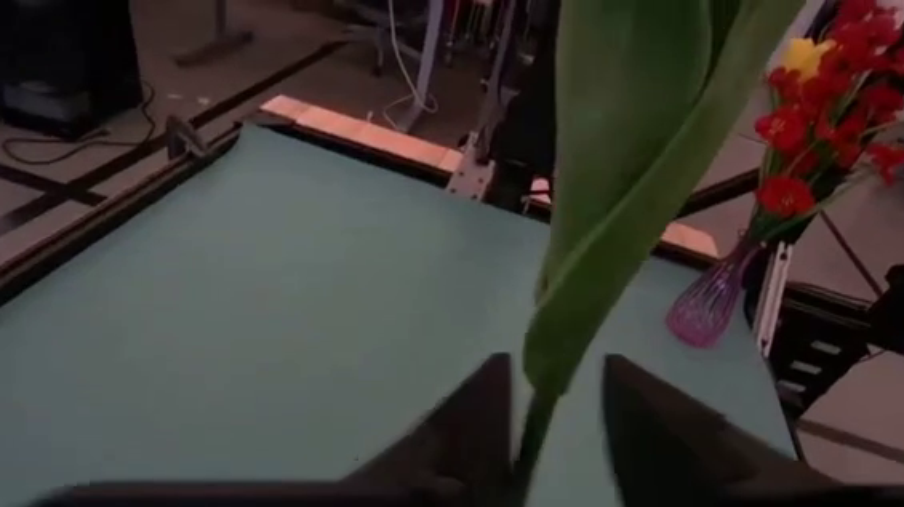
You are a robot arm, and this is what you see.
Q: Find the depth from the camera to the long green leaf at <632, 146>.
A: 8 centimeters
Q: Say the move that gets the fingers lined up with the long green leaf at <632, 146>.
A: 1 centimeter right / 5 centimeters up
